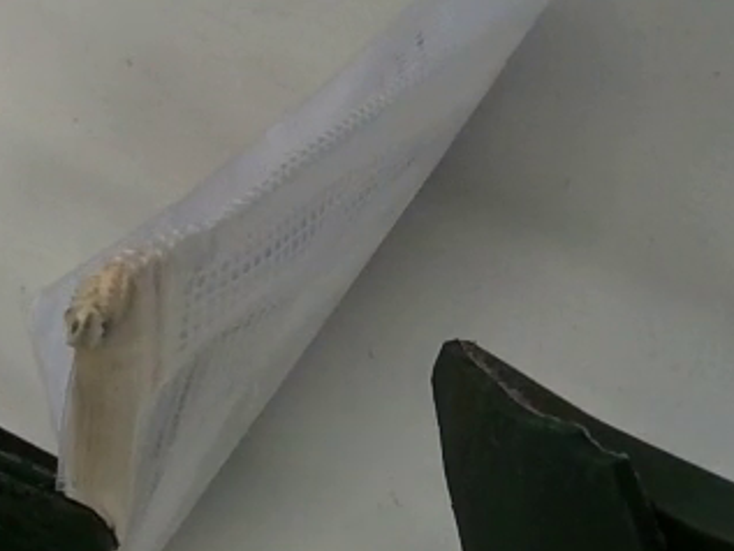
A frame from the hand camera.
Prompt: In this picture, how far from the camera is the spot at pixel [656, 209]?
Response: 322 millimetres

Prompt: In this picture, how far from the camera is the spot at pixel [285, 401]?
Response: 383 millimetres

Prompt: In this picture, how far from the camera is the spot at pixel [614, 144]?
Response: 328 millimetres

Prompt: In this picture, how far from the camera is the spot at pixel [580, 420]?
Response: 114 millimetres

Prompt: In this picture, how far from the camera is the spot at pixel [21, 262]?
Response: 462 millimetres

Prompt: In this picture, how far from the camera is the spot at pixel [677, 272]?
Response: 320 millimetres

